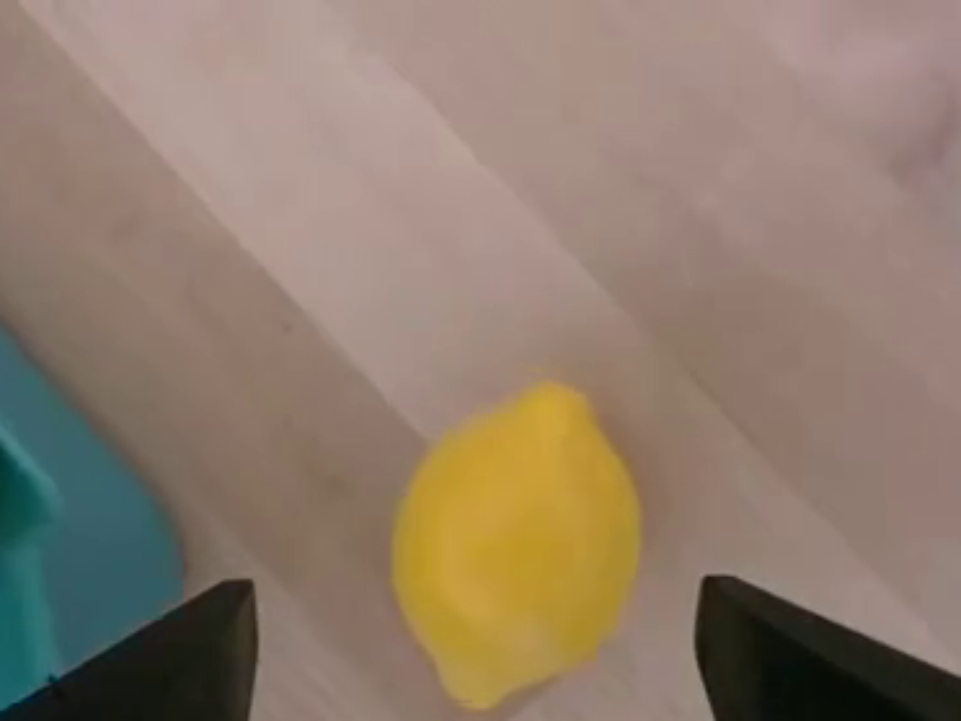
1. Please work out how wide the yellow lemon @ (520, 520) is.
4.5 cm
2. How far away from the viewer does the yellow lemon @ (520, 520) sit?
13.5 cm
